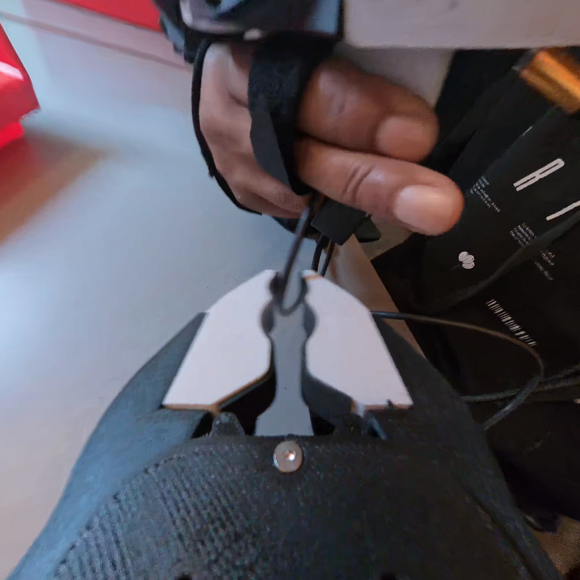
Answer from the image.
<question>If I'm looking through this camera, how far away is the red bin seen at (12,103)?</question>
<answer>0.192m</answer>
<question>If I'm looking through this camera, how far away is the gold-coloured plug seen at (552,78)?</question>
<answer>0.058m</answer>
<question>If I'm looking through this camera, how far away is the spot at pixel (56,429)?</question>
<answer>0.132m</answer>
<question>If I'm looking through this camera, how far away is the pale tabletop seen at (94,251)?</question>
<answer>0.192m</answer>
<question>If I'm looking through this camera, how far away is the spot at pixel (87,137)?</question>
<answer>0.253m</answer>
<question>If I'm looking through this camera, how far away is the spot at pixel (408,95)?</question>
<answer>0.063m</answer>
